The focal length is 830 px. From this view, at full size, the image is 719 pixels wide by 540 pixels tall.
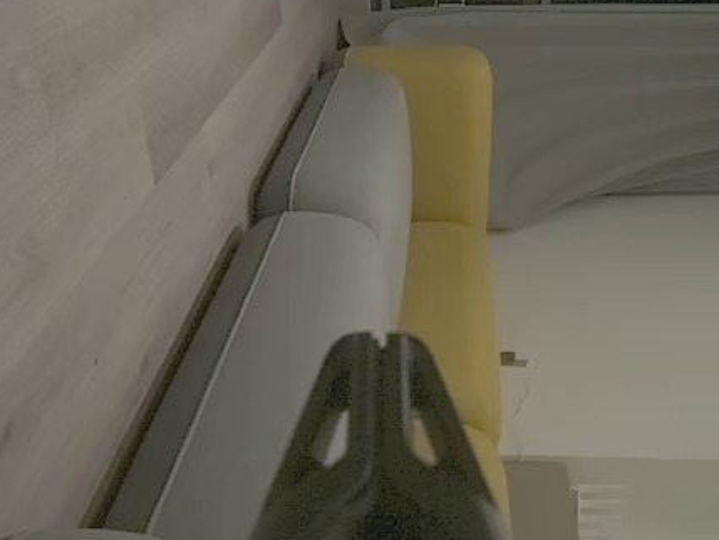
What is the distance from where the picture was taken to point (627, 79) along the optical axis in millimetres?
3819

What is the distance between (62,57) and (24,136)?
0.152 meters

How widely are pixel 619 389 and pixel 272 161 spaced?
1.457m

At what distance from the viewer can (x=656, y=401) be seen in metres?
2.788

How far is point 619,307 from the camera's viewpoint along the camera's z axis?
3.321 meters

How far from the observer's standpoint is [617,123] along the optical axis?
153.00 inches

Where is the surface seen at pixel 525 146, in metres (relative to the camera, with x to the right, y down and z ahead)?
(0.798, -0.602, 3.916)

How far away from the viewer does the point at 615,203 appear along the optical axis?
13.818ft

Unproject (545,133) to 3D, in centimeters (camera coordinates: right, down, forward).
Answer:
(89.2, -66.4, 389.6)

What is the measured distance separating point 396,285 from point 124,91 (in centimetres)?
118.7

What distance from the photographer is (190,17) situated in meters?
1.618

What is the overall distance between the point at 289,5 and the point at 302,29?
9.52 inches

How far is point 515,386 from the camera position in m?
2.861

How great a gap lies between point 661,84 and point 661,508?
2100 millimetres

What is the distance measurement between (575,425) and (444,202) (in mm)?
1035

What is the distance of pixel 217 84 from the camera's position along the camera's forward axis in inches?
70.56

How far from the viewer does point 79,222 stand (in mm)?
1146

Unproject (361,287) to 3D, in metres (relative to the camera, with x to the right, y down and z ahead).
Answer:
(0.002, 0.034, 1.716)
